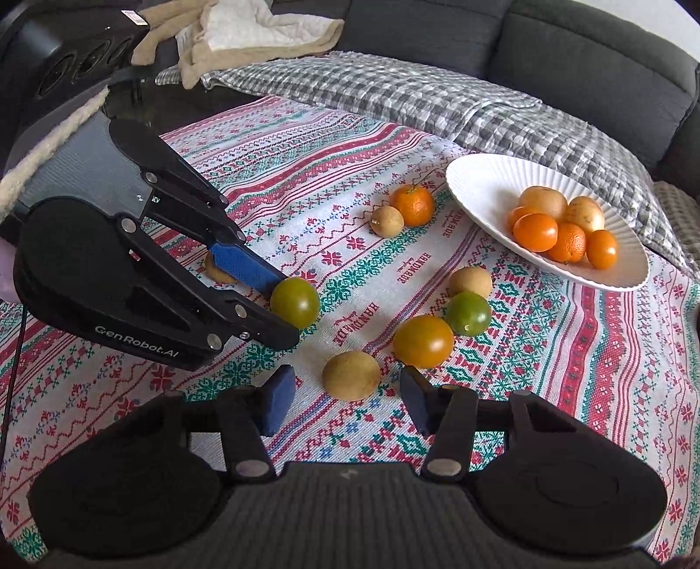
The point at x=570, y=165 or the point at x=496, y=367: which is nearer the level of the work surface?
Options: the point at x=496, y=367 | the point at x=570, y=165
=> the point at x=496, y=367
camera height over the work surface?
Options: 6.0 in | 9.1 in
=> 6.0 in
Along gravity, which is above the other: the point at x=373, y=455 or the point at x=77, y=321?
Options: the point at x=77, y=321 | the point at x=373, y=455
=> the point at x=77, y=321
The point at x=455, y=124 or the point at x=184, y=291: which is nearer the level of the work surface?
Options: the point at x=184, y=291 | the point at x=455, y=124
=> the point at x=455, y=124
